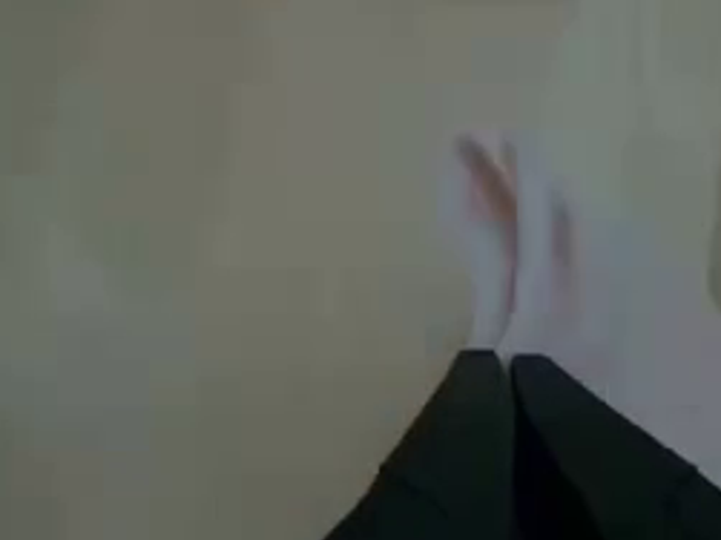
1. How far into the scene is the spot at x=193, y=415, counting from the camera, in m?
The spot at x=193, y=415 sits about 0.218 meters away.
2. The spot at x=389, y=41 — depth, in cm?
I'd estimate 23.2 centimeters.
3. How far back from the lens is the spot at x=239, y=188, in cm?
Roughly 22.8 centimeters.
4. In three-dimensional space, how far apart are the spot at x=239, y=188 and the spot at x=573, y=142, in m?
That's roughly 0.082 meters.
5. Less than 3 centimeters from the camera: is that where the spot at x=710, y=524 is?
No
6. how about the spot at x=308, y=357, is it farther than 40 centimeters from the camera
No
